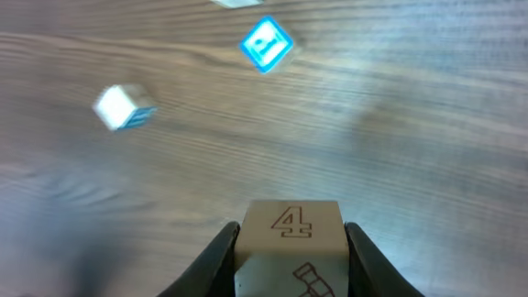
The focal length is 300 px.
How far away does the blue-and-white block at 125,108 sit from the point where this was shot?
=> Maybe 26 centimeters.
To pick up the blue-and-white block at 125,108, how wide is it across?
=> Looks like 5 centimeters.
